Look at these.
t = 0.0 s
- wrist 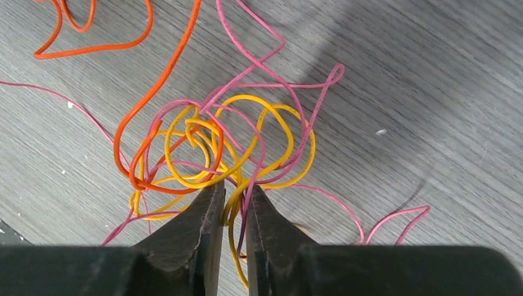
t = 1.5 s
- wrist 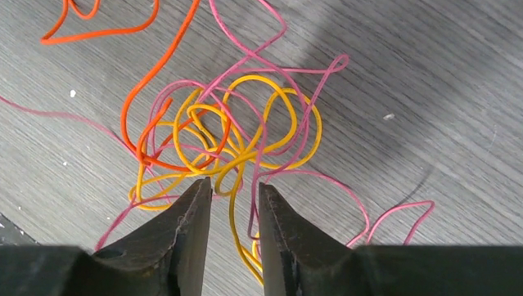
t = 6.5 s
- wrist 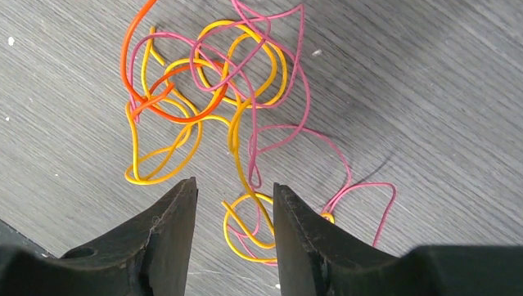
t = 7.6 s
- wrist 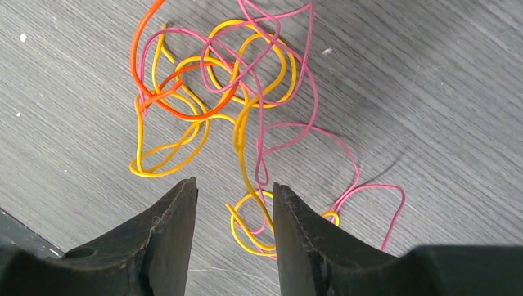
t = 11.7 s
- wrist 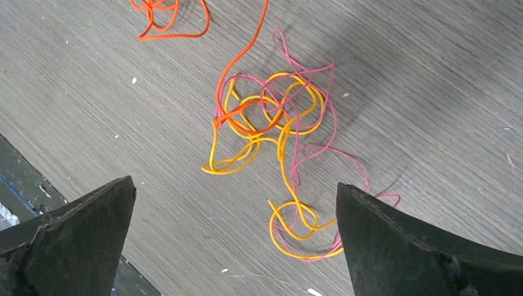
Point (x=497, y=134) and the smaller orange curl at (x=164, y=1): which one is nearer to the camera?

Point (x=497, y=134), by the look of it.

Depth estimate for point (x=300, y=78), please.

It's about 23.4 centimetres away.

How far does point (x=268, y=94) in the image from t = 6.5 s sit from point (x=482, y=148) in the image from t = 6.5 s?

Roughly 9.6 centimetres in a straight line.

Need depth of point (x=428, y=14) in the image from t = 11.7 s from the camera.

Somewhere near 19.4 centimetres.

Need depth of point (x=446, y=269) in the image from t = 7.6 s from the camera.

3.4 centimetres or so.

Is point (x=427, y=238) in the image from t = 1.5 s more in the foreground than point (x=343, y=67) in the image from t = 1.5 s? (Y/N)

N

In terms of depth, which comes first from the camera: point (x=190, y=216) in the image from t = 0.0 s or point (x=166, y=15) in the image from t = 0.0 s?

Point (x=190, y=216) in the image from t = 0.0 s is closest.

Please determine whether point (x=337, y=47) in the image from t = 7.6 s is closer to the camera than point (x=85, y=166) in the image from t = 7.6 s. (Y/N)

Y

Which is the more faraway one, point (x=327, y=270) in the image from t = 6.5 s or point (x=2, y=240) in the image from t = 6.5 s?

Point (x=2, y=240) in the image from t = 6.5 s is farther.

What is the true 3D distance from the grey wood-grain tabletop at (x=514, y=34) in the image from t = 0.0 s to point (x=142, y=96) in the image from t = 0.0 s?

Estimated: 15.7 centimetres.

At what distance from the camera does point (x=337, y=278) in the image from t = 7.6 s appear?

Roughly 5.3 centimetres from the viewpoint.

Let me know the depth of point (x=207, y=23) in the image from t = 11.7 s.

I'd say 24.6 centimetres.

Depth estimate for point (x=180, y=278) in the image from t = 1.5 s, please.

Looks like 7.6 centimetres.

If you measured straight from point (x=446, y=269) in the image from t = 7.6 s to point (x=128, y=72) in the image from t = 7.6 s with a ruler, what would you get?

That's roughly 18.8 centimetres.

